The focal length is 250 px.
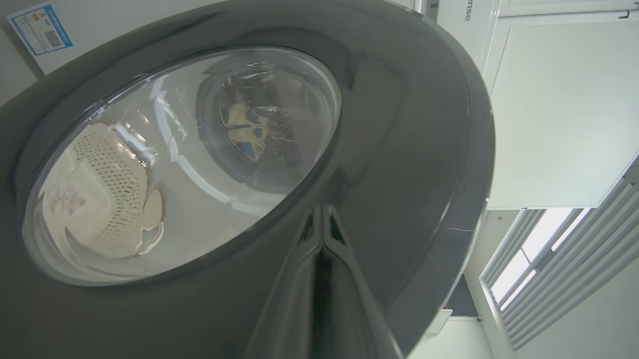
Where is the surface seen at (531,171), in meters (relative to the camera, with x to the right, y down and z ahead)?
(1.008, -0.008, 1.121)

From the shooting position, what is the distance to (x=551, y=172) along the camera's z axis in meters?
1.118

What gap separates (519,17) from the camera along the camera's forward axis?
28.71 inches

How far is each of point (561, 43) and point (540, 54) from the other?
71 millimetres

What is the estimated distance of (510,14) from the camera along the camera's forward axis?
729 millimetres

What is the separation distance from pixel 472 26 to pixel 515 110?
0.830 metres

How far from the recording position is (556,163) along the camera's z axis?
1.083 metres

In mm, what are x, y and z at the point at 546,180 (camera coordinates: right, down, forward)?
(1114, 38, 1151)

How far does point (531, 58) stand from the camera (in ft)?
2.642

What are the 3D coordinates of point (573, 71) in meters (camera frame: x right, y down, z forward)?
(0.913, -0.366, 0.821)

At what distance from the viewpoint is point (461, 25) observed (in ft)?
1.094

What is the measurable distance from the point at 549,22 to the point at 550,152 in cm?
58.6

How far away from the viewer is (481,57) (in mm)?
357

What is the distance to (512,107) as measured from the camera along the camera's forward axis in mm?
931

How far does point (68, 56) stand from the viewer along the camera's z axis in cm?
40.3

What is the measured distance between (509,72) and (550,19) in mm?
182
